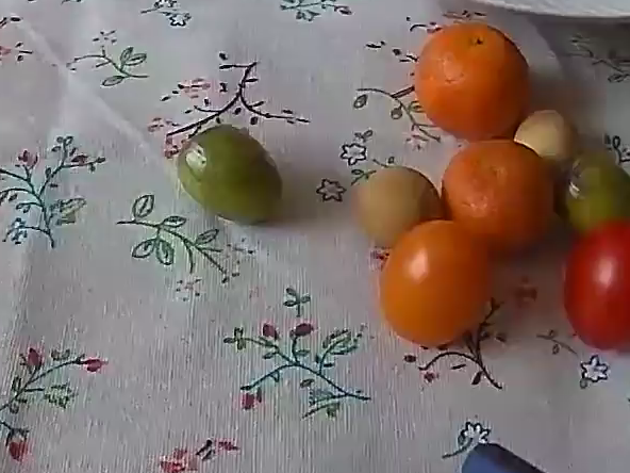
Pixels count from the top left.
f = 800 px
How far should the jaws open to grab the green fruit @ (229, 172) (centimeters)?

3.5

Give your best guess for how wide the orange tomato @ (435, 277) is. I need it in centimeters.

3.2

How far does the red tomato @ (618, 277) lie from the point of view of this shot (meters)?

0.201

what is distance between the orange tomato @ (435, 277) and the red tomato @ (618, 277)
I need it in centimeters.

5.4

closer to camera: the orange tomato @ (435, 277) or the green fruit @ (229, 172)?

orange tomato

